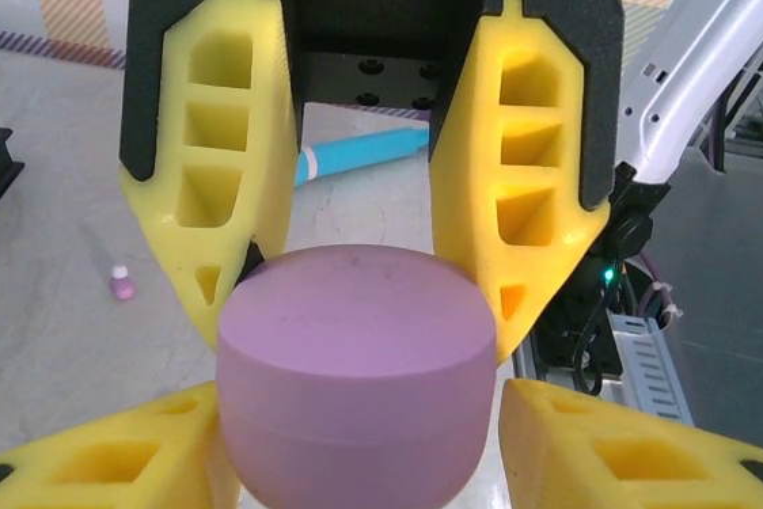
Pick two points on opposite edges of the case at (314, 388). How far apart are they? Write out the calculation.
Real size: about 3.7 cm
Endpoints: (217, 388), (493, 388)
Size in the image = 493 - 217 = 276 px
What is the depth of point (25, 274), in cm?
42.3
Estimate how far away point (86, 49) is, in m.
0.747
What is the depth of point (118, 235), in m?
0.468
